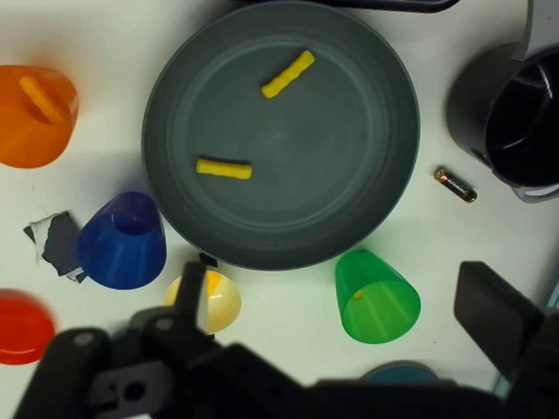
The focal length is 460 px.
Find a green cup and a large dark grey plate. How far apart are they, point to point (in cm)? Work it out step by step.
Green cup: pixel (376, 304), depth ≈ 50.5 cm
Large dark grey plate: pixel (313, 178), depth ≈ 46.7 cm
Gap across the image ≈ 15.4 cm
Depth gap = 50.5 - 46.7 = 3.8 cm
Straight-line distance = √(gap across the image² + depth gap²) = √(15.4² + 3.8²) = 15.9 cm
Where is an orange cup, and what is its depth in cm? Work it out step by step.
Position in the image: (17, 127)
Opposite edges: (20, 65), (20, 168)
Span in pixels = 168 - 65 = 103 px
Actual span ≈ 8.5 cm
Depth = focal length · actual span / span in pixels = 460 · 8.5 / 103 = 38.0 cm
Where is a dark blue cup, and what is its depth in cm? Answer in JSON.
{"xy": [122, 252], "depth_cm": 41.7}
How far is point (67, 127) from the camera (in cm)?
37.6
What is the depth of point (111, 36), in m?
0.40
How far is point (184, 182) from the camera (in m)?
0.46
